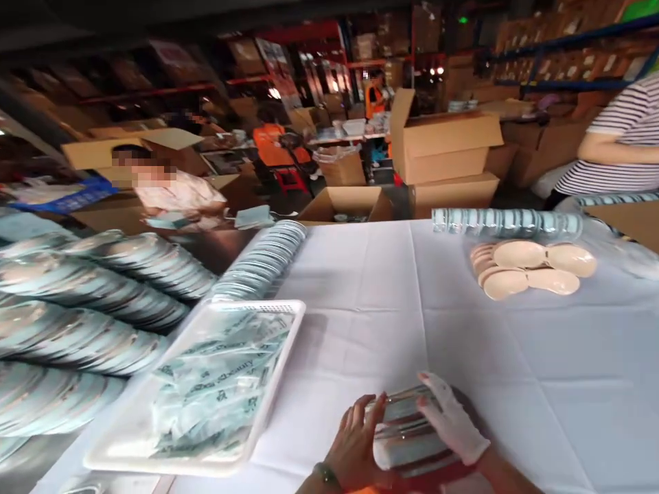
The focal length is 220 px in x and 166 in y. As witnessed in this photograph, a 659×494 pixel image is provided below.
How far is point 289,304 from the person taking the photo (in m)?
0.693

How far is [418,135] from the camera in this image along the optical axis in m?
1.345

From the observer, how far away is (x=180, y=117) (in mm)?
3777

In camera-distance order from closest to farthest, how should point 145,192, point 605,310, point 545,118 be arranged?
point 605,310, point 145,192, point 545,118

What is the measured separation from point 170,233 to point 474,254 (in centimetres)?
187.5

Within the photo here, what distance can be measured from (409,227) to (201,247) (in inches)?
65.47

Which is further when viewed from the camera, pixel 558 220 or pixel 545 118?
pixel 545 118

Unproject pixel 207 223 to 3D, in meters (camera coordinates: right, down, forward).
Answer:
(-0.885, -0.236, 1.928)

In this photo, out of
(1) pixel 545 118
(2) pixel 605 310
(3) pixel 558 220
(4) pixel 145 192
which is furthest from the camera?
(1) pixel 545 118

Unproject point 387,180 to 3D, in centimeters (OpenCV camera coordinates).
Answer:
(88.1, -132.7, 316.2)

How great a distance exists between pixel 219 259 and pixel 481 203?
2.331 meters

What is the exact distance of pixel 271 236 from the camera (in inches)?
41.18

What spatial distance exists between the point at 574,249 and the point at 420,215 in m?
1.524

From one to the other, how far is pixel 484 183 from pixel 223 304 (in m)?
1.960

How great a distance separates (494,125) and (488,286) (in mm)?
1458

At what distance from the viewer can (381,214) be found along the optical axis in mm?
1723

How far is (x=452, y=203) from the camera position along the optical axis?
1725 mm

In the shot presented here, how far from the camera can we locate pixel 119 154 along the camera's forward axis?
4.725ft

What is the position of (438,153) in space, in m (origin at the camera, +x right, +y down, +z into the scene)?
(0.735, -0.842, 1.356)

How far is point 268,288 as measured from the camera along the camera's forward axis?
919 millimetres

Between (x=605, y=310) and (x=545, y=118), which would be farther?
(x=545, y=118)

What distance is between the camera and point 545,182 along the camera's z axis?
5.737 feet
